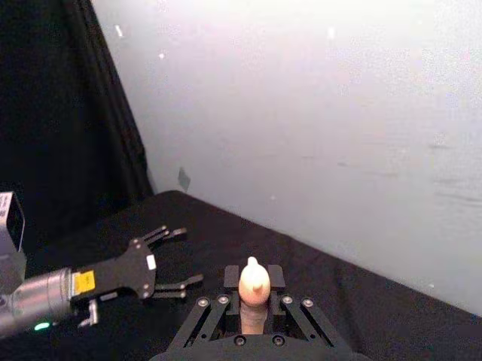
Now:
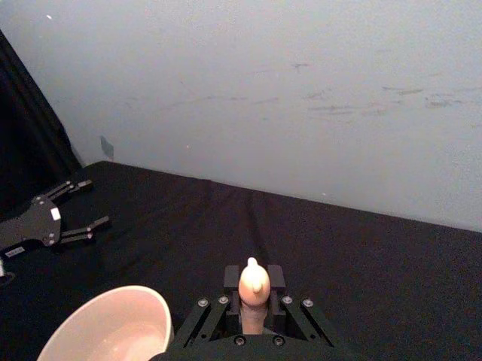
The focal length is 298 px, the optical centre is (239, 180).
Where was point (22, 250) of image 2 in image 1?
[115, 295]
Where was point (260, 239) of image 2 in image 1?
[355, 328]
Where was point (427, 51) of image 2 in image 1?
out of view
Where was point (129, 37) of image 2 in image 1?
[236, 85]
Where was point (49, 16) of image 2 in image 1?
[161, 56]
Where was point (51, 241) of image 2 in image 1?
[145, 294]
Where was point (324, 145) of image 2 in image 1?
[448, 235]
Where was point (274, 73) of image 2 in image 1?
[401, 148]
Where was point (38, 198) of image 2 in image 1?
[136, 241]
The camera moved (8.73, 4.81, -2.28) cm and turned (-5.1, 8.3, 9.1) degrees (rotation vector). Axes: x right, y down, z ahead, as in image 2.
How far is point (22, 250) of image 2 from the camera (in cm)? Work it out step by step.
Match in image 1: (115, 295)
Lens distortion: small
Without the rotation = (115, 295) rotated by (5.1, -8.3, -9.1) degrees = (85, 294)
Parallax in x = 85 - 22 = 63 px
Pixels from centre = 85 - 239 = -154 px
Depth = (focal length * move right - pixels from centre * move ahead) / parallax = (298 * 8.73 - (-154) * (-2.28)) / 63 = (2601.54 - 351.12) / 63 = 2250.42 / 63 = 35.7 cm
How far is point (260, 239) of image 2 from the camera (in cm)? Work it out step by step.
Match in image 1: (355, 328)
Lens distortion: small
Without the rotation = (355, 328) rotated by (5.1, -8.3, -9.1) degrees = (322, 275)
Parallax in x = 322 - 260 = 62 px
Pixels from centre = 322 - 239 = 83 px
Depth = (focal length * move right - pixels from centre * move ahead) / parallax = (298 * 8.73 - 83 * (-2.28)) / 62 = (2601.54 - (-189.24)) / 62 = 2790.78 / 62 = 45.0 cm
